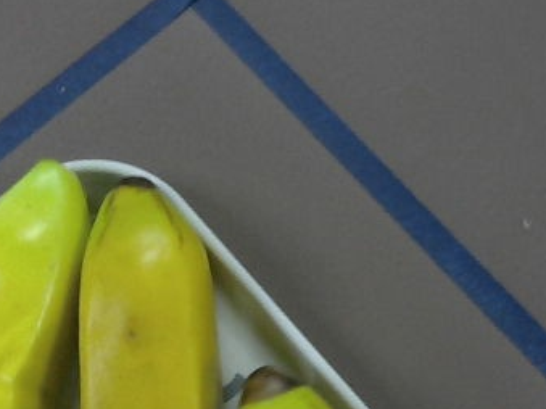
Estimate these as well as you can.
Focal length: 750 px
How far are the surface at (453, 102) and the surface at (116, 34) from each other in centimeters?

10.8

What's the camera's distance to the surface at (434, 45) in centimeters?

23.5

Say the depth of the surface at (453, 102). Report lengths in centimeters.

23.0

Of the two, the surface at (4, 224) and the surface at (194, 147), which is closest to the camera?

surface at (4, 224)

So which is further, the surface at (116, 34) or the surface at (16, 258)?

surface at (116, 34)

